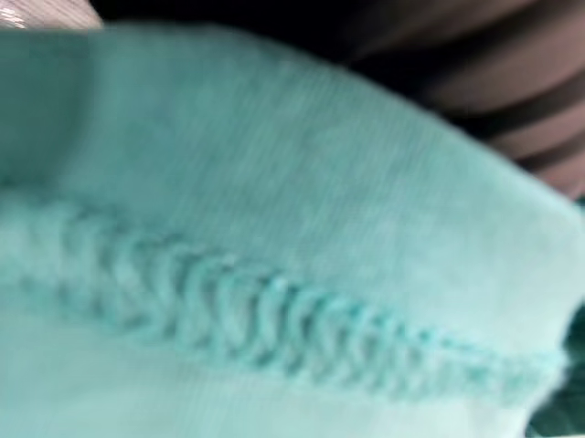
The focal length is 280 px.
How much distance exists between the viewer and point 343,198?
5.5cm

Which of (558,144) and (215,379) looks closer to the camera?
(215,379)

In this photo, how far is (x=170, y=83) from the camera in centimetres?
5.1

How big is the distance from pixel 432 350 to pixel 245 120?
62 millimetres

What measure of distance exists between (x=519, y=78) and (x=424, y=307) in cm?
5.6

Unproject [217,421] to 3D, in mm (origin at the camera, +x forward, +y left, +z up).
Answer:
(56, 17, -39)

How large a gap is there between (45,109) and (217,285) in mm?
44

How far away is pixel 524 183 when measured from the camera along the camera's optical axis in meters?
0.062

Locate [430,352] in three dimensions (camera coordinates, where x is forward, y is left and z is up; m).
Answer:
(0.060, -0.028, -0.027)

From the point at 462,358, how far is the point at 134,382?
6.9 cm

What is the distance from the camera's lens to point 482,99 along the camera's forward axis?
2.54 inches

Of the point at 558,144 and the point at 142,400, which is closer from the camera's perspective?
the point at 142,400

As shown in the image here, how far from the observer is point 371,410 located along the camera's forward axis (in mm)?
60

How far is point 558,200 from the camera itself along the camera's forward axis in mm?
66

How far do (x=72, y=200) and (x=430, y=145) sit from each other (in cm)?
6.8

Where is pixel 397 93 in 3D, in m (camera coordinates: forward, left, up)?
(0.064, -0.022, 0.031)

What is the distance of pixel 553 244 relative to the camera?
0.219 ft

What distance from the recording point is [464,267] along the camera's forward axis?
62 mm

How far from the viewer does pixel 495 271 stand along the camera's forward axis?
0.211 ft

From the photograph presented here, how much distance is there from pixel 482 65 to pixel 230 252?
0.066 metres
